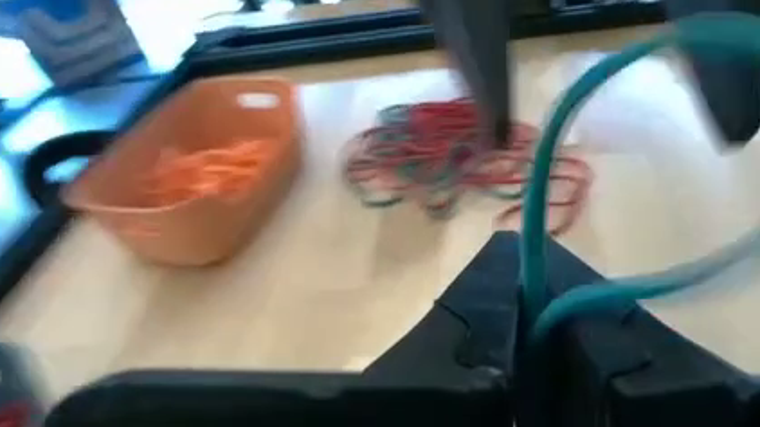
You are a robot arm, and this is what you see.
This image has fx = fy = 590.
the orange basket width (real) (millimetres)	158
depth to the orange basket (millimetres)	471
